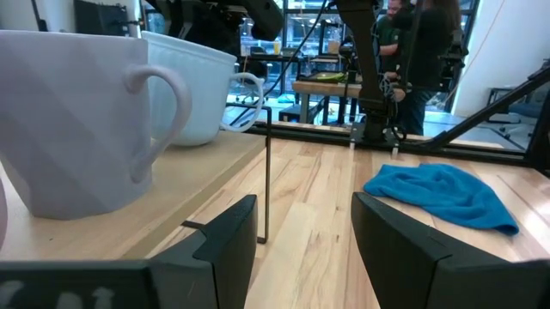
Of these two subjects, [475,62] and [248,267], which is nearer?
[248,267]

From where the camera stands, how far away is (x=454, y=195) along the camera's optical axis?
488 mm

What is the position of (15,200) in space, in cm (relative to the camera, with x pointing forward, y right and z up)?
(17.7, -16.8, -2.7)

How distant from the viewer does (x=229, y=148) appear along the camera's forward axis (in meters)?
0.276

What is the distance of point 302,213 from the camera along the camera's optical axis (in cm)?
44.2

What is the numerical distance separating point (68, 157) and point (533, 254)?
0.517 meters

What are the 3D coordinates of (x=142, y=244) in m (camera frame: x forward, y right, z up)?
(0.145, -0.071, -0.045)

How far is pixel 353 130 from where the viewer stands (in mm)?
799

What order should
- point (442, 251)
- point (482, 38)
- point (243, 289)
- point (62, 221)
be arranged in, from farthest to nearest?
point (482, 38)
point (62, 221)
point (243, 289)
point (442, 251)

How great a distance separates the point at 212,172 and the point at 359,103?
0.544 metres

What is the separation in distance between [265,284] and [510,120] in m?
5.113

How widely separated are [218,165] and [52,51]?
13.7 cm

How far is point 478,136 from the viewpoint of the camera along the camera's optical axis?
341.1cm

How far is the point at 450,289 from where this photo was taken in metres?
0.053

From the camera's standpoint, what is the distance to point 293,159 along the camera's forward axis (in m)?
0.653

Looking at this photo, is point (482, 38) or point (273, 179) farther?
point (482, 38)

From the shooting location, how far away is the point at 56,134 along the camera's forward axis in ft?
0.448
